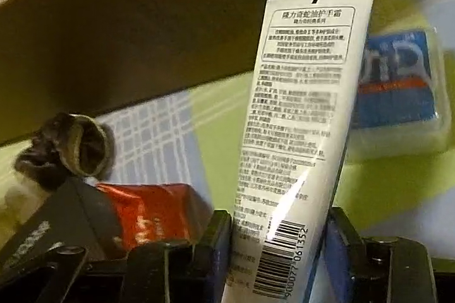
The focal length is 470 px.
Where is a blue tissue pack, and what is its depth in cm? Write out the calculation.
Location: (398, 90)
Edges: (385, 31), (401, 154)
Size in pixels = √((401 − 385)² + (154 − 31)²) = 124 px
True size ≈ 5.9 cm
Depth = focal length × true size / size in pixels = 470 × 5.9 / 124 = 22.4 cm
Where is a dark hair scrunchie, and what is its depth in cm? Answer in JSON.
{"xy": [66, 153], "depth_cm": 27.2}
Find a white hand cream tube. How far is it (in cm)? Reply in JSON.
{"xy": [300, 125], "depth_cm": 13.7}
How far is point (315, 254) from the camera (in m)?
0.128
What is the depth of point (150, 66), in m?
0.268
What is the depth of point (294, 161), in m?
0.134
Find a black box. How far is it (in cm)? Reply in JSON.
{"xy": [57, 229], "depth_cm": 22.4}
